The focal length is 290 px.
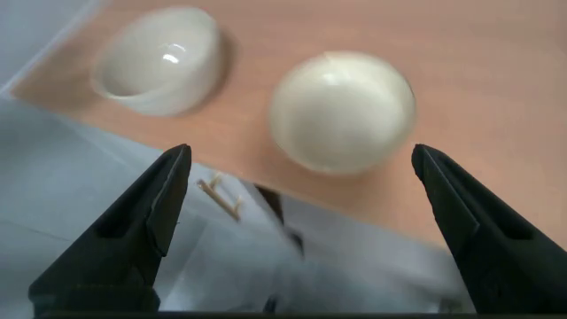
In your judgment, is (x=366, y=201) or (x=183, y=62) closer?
(x=366, y=201)

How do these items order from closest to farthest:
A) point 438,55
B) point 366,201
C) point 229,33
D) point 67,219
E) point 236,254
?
point 366,201 < point 438,55 < point 229,33 < point 67,219 < point 236,254

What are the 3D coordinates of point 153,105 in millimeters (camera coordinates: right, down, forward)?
(-132, -55, 298)

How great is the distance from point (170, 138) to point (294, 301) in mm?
800

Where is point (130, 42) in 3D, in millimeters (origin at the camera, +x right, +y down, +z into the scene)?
(-183, -141, 350)

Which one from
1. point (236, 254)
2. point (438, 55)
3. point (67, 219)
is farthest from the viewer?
point (236, 254)

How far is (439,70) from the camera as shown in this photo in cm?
30.3

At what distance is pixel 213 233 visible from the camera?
1.11 meters

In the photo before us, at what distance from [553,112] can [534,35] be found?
107 millimetres

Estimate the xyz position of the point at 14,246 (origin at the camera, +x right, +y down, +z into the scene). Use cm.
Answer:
(-52.6, 17.3, 57.0)

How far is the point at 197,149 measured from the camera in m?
0.31

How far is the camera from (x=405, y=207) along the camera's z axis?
0.23 metres

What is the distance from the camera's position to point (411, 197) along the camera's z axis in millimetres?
237

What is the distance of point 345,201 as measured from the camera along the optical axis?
0.24 metres

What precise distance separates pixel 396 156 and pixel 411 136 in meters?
0.03

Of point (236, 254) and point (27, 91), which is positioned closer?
point (27, 91)

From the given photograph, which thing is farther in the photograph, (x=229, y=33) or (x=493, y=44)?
(x=229, y=33)

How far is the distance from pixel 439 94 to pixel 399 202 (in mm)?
127

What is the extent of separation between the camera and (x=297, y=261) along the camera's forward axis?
98.9 centimetres

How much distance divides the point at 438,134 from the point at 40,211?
0.73 metres

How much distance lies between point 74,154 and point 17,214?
0.490 ft

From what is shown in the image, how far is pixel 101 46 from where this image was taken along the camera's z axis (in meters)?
0.46

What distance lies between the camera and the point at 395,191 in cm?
24.1
